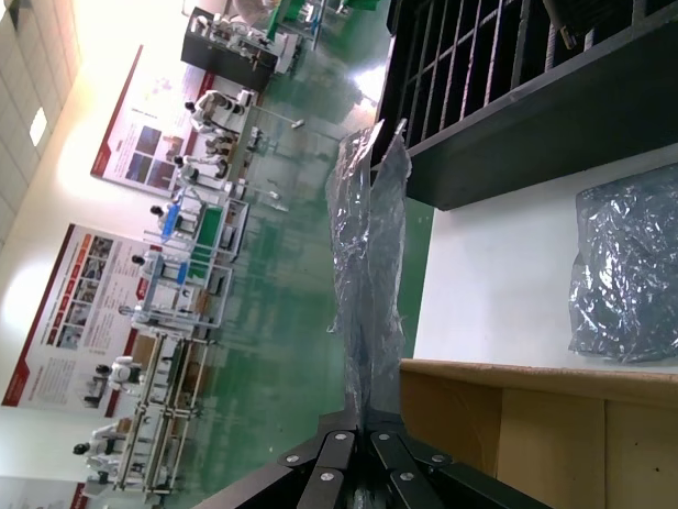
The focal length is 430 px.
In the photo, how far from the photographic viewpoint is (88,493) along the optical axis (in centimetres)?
573.0

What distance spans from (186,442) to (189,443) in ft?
0.27

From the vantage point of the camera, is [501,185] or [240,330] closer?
[501,185]

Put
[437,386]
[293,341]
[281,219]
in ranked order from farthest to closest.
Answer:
[281,219] > [293,341] > [437,386]

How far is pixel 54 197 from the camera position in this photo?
626.7 centimetres

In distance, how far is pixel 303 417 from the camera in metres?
2.90

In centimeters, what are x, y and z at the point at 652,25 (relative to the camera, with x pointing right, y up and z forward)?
(20.5, 15.0, 27.7)

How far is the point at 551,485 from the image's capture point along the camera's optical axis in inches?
15.97

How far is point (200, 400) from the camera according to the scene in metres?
5.83

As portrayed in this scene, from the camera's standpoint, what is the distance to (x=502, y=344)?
0.51 m

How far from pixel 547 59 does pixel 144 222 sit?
700.0 centimetres

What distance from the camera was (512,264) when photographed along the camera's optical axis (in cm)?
52.8

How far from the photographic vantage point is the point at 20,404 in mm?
5775

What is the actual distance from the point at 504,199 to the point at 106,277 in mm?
6858

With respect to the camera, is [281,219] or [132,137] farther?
[132,137]

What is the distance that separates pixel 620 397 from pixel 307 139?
4.65 meters

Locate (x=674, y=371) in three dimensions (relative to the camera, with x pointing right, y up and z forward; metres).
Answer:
(0.266, -0.092, 0.338)

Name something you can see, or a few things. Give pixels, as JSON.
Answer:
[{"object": "bag", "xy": [368, 263]}]
